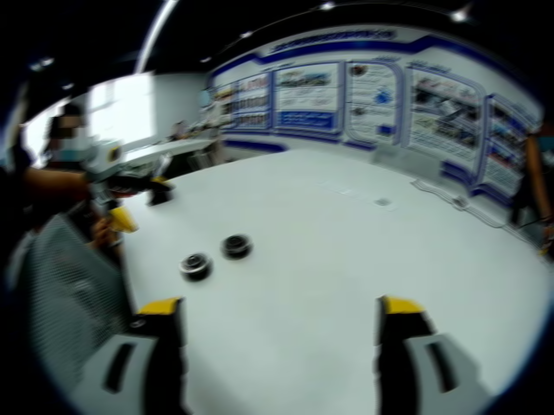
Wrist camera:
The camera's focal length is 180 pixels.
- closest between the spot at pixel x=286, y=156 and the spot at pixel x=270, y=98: spot at pixel x=286, y=156
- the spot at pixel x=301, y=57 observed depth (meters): 1.88
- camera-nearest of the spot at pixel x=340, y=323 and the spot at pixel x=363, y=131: spot at pixel x=340, y=323
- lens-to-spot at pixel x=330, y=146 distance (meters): 2.30
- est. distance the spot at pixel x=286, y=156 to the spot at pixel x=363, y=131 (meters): 1.49
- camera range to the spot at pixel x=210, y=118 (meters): 2.10
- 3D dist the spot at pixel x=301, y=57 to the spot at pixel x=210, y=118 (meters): 1.57
